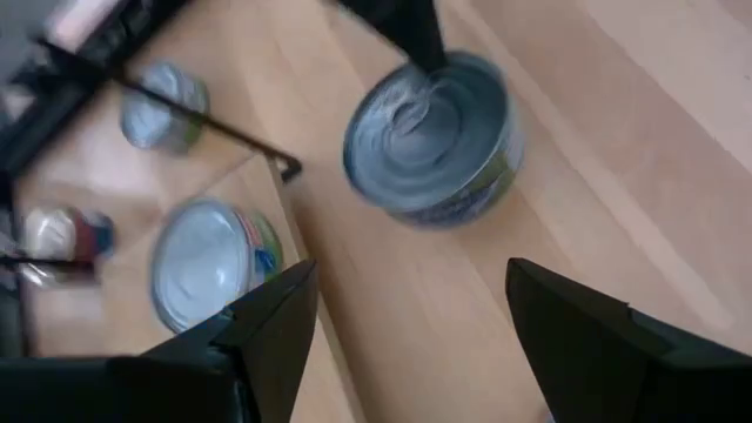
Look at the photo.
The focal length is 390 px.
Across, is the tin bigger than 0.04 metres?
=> yep
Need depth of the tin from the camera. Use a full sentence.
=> The distance from the camera to the tin is 0.181 metres.
